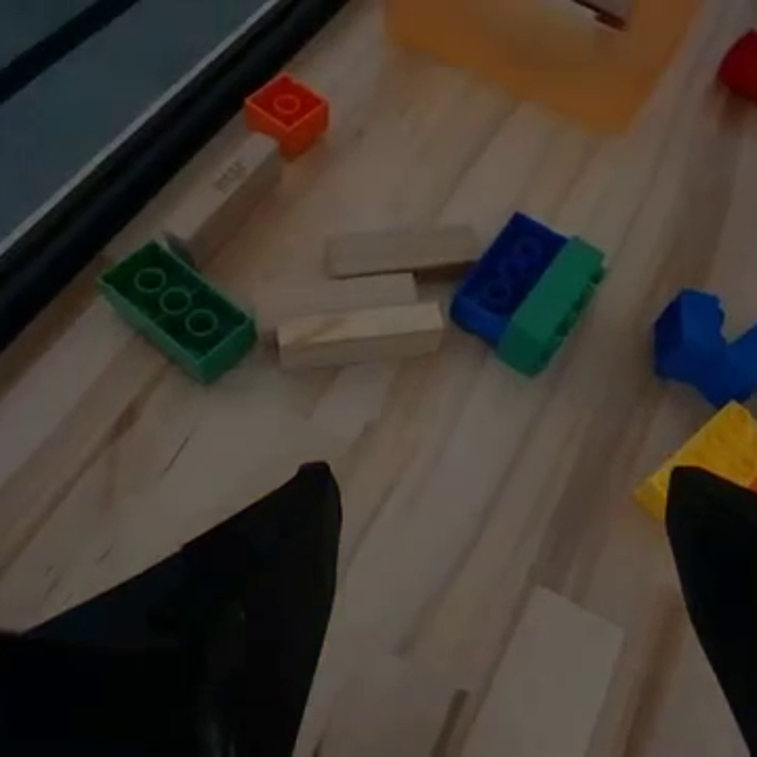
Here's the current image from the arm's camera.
[request] What lateral correction lines the TCP up with the green brick at (554, 305), in centimetres?
[reply] right: 3.5 centimetres
[request] how far left-right is the green block at (169, 303) relative to the hand
In centimetres, please.
[reply] left: 13.5 centimetres
[request] What is the distance that the fingertips are from the wooden block at (554, 673), in centimetres?
[reply] 18.7 centimetres
[request] Is the gripper going to be short of the green brick at (554, 305) even after moving 31 centimetres in the direction it points? Return a boolean.
[reply] false
